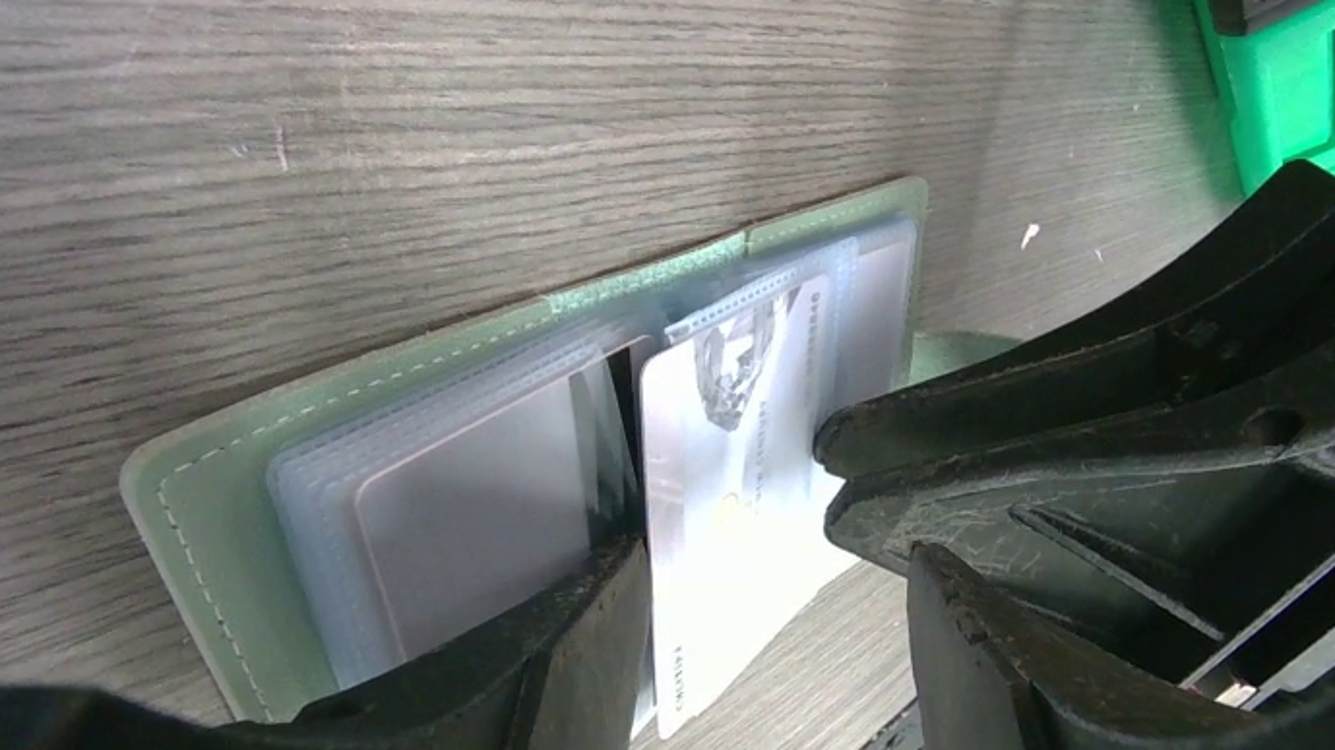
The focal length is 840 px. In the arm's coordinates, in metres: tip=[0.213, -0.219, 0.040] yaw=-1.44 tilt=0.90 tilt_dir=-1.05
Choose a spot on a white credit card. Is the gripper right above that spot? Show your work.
White credit card: pixel (789, 349)
Going straight down, the gripper lands at: (693, 507)
Gap right in the image: about 0.028 m
Gap up in the image: about 0.023 m
Image right, in the arm's axes = (cos(yaw), sin(yaw)) = (cos(-1.44), sin(-1.44)) = (0.130, -0.991)
Image up, in the arm's axes = (-sin(yaw), cos(yaw)) = (0.991, 0.130)
Move = gap right * image right + gap up * image up = 0.028 * (0.130, -0.991) + 0.023 * (0.991, 0.130) = (0.026, -0.025) m
Goal = tip + move = (0.213, -0.219) + (0.026, -0.025) = (0.239, -0.244) m
Length of the move = sqrt(0.026^2 + (-0.025)^2) = 0.036 m
Lined up (within 0.02 m)? 0.036 >= 0.02, so no
